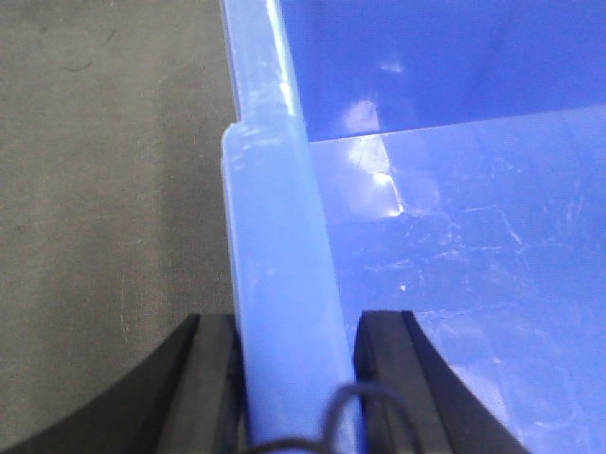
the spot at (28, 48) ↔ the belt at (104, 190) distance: 26.5 cm
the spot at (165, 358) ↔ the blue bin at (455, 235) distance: 23.9 cm
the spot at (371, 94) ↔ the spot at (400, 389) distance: 23.3 cm
